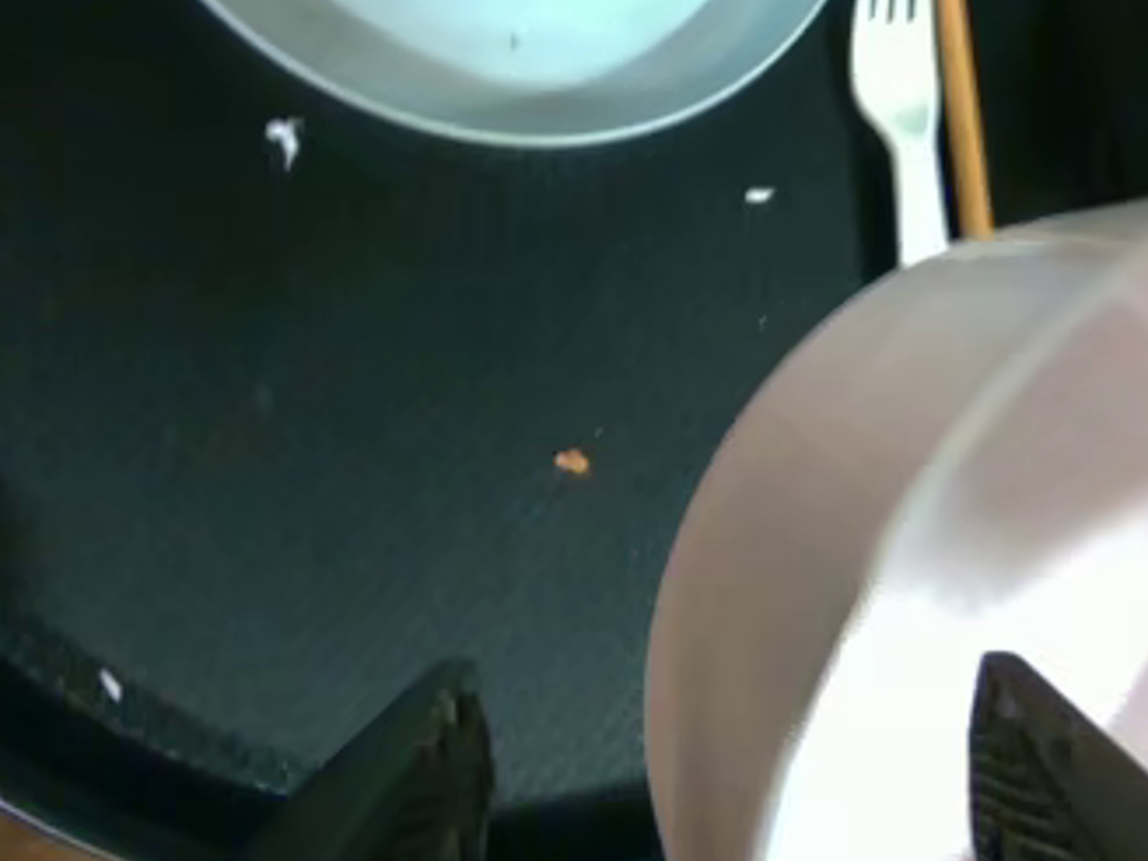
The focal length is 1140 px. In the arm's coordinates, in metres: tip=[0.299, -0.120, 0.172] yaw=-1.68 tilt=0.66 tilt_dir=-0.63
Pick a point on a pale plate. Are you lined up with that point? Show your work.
Pale plate: at (491, 15)
Where the gripper would land if lowered vertically: (445, 533)
Gap right in the picture: about 0.006 m
Gap up in the picture: about 0.122 m
Picture right, in the arm's axes = (cos(yaw), sin(yaw)) = (cos(-1.68), sin(-1.68)) = (-0.109, -0.994)
Picture up, in the arm's axes = (-sin(yaw), cos(yaw)) = (0.994, -0.109)
Move = gap right * picture right + gap up * picture up = 0.006 * (-0.109, -0.994) + 0.122 * (0.994, -0.109) = (0.121, -0.019) m
New position = tip + move = (0.299, -0.120) + (0.121, -0.019) = (0.420, -0.139) m
Length of the move = sqrt(0.121^2 + (-0.019)^2) = 0.122 m
Lined up (within 0.02 m)? 0.122 >= 0.02, so no
